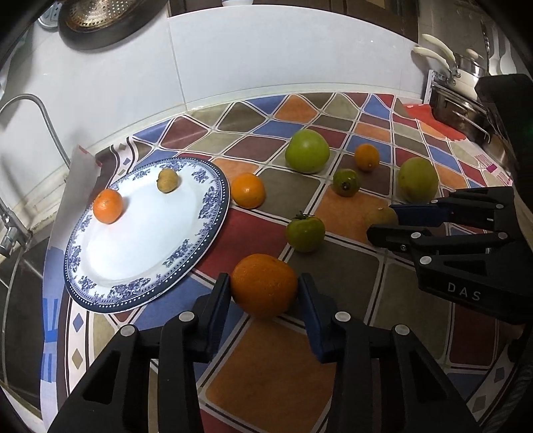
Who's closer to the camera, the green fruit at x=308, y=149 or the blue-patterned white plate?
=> the blue-patterned white plate
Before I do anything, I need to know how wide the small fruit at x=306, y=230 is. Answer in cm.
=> 2.8 cm
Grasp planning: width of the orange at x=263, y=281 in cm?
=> 3.7 cm
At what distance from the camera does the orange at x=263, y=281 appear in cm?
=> 10.3 cm
